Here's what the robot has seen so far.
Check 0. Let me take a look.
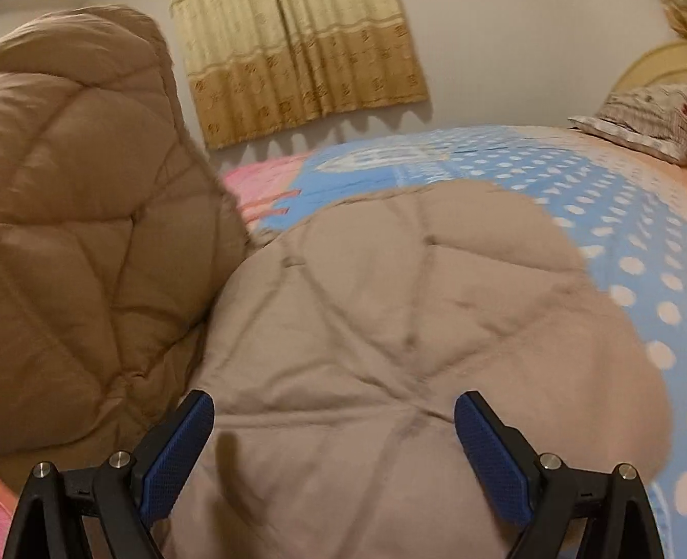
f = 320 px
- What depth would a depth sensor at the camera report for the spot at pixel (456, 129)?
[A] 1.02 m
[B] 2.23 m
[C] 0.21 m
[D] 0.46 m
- [A] 1.02 m
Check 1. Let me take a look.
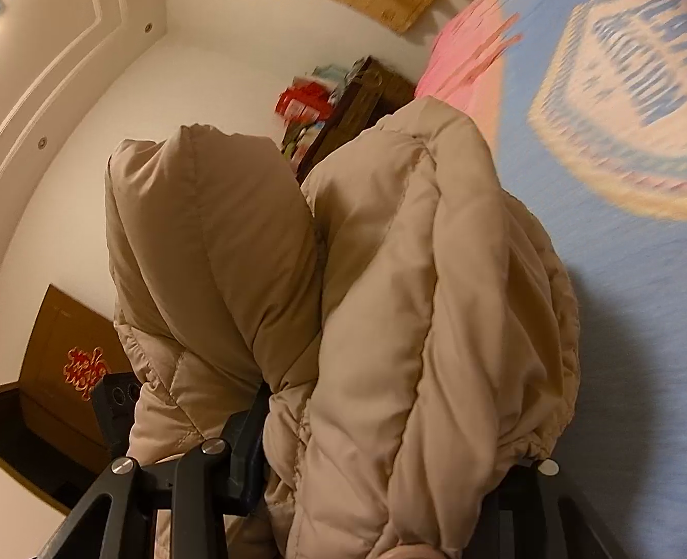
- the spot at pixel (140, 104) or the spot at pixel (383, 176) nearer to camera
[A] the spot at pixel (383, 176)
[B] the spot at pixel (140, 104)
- [A] the spot at pixel (383, 176)
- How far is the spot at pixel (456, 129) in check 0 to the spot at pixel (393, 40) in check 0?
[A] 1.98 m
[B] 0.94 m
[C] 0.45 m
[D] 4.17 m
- [B] 0.94 m
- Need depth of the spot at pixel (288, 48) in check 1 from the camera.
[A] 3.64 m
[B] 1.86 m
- [B] 1.86 m
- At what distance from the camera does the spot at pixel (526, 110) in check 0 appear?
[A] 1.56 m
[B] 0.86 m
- [A] 1.56 m
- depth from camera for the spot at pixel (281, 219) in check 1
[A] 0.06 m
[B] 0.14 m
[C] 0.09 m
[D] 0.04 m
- [C] 0.09 m
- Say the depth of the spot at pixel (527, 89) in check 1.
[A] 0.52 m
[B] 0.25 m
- [B] 0.25 m
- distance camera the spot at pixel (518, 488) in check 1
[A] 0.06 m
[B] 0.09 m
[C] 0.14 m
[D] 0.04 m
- [A] 0.06 m
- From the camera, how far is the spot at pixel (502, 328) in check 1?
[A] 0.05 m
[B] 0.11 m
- [A] 0.05 m
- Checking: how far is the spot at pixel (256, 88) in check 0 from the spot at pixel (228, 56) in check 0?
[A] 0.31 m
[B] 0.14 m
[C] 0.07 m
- [A] 0.31 m
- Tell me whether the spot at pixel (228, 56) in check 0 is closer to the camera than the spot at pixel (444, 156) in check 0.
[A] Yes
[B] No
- [B] No
